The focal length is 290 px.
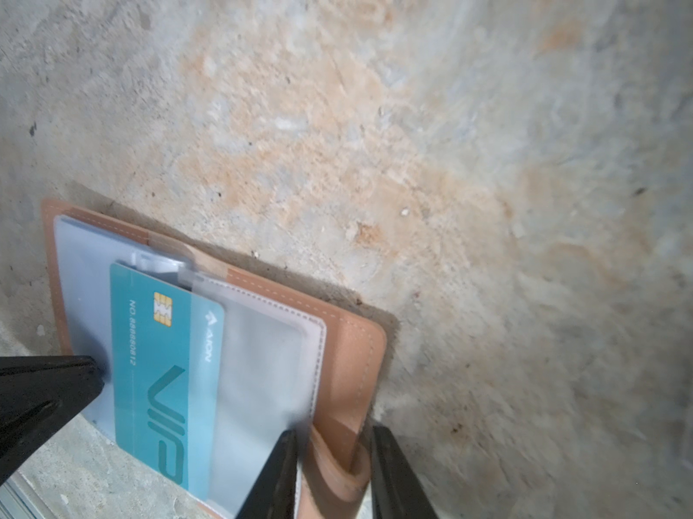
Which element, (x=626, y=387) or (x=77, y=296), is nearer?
(x=626, y=387)

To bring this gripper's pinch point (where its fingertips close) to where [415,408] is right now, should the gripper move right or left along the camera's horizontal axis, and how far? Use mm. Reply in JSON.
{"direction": "right", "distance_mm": 25}

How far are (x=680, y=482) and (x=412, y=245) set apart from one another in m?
0.084

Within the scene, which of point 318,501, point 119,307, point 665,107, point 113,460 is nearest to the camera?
point 665,107

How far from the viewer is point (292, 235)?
10.0 centimetres

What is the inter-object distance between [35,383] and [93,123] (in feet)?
0.353

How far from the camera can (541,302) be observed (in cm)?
7.7

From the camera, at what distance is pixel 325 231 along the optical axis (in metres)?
0.096

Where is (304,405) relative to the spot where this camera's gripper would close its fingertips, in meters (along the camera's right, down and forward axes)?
(-0.012, -0.008, 0.006)

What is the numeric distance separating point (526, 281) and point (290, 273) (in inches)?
2.80

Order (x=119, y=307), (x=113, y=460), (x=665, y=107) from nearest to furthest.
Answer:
(x=665, y=107) → (x=119, y=307) → (x=113, y=460)

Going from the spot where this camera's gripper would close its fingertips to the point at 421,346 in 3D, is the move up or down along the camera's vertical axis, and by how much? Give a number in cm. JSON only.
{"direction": "up", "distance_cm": 3.0}

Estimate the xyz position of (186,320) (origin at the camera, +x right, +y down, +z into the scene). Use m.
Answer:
(-0.063, 0.022, 0.110)

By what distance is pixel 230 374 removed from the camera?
4.24 inches

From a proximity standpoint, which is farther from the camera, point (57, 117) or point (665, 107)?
point (57, 117)

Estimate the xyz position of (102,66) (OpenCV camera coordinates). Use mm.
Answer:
(-103, -76, 123)

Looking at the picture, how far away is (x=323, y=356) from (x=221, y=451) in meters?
0.065

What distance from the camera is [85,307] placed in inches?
5.23

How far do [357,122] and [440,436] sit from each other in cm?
9.3

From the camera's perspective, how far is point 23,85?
143mm

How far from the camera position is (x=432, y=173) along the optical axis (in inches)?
3.28

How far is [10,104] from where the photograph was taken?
149 mm

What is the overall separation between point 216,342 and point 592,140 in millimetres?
124

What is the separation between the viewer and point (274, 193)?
0.101 meters

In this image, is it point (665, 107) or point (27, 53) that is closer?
point (665, 107)

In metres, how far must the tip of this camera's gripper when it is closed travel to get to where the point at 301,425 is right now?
0.014

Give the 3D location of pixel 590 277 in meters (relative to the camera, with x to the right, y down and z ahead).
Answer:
(0.059, 0.004, 0.073)
